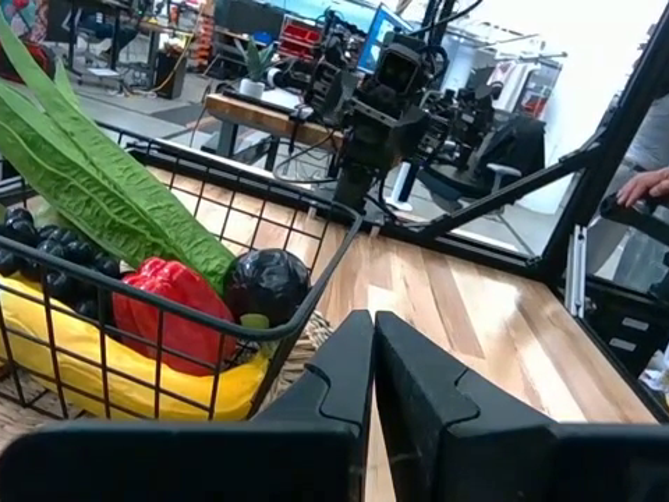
The point at (248, 324) sits 29.3 centimetres from the camera.
The distance from the point at (248, 324) to the point at (20, 431) is 13.9 centimetres.
The distance between the camera and the point at (562, 135) comes out to 493.6 centimetres.
From the lens, the point at (283, 300) is about 30.7 centimetres away.
